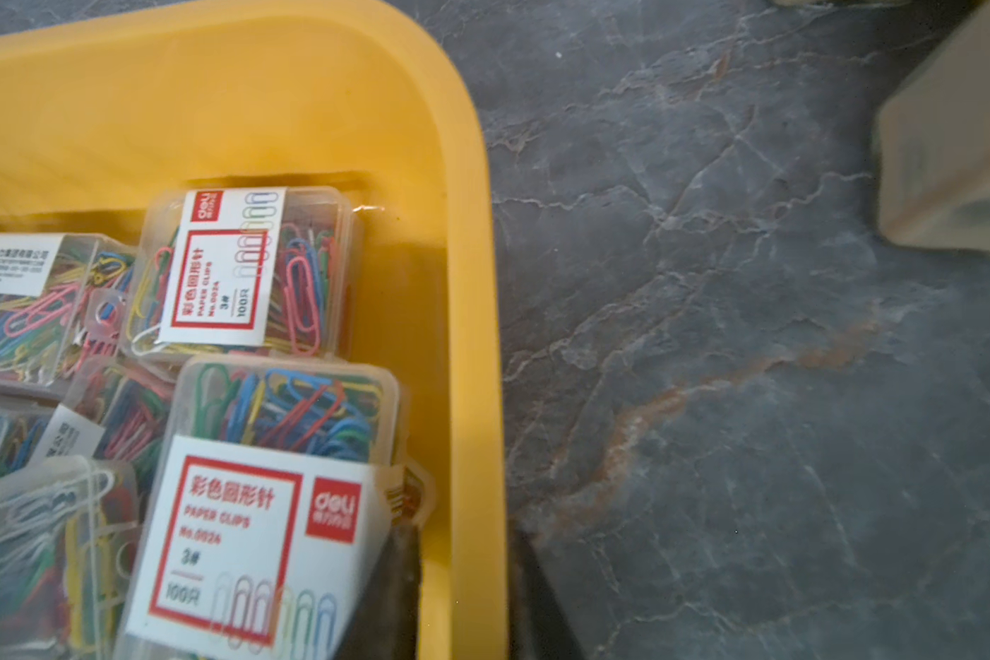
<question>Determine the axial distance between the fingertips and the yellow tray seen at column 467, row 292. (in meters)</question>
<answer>0.005 meters</answer>
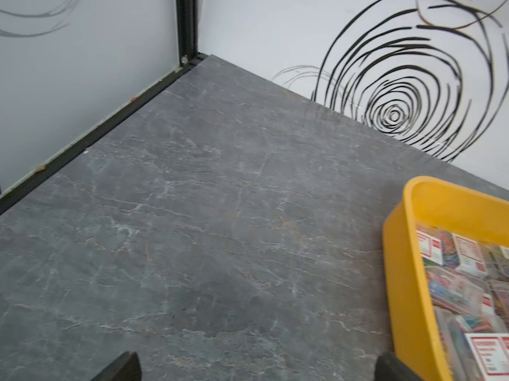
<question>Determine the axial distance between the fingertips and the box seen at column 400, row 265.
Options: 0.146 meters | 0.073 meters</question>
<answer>0.146 meters</answer>
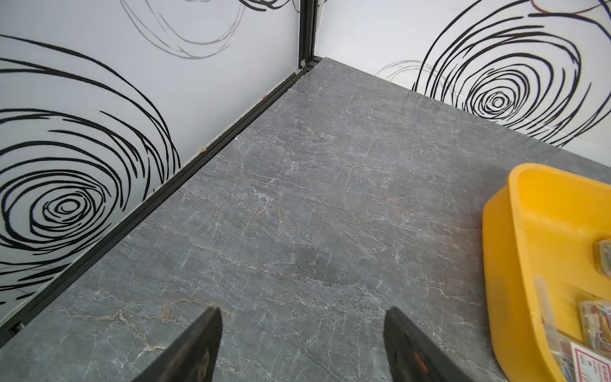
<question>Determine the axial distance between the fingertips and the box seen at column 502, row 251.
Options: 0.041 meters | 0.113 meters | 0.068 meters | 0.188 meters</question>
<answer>0.113 meters</answer>
